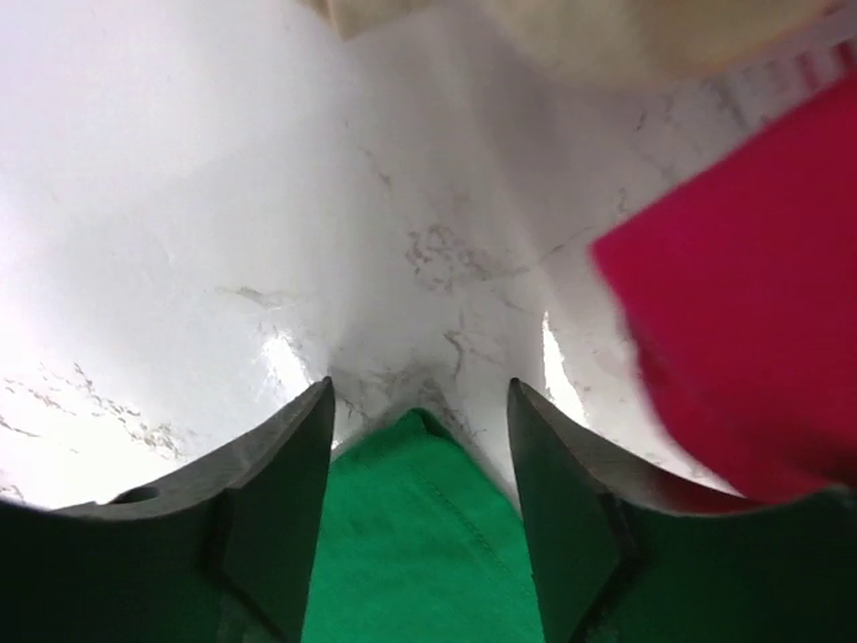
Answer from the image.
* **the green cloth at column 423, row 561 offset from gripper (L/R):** Right by 0.1 cm.
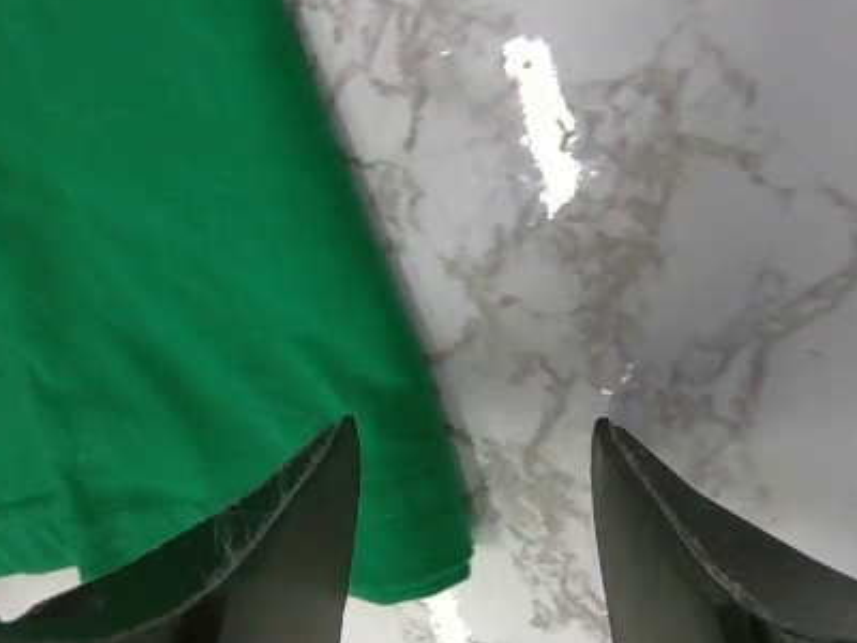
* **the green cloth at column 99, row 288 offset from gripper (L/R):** Left by 8.1 cm.
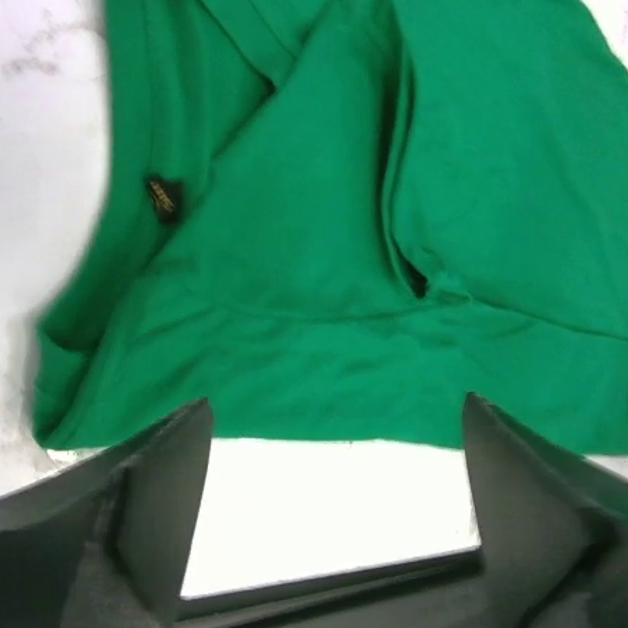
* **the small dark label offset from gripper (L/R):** Left by 6.7 cm.
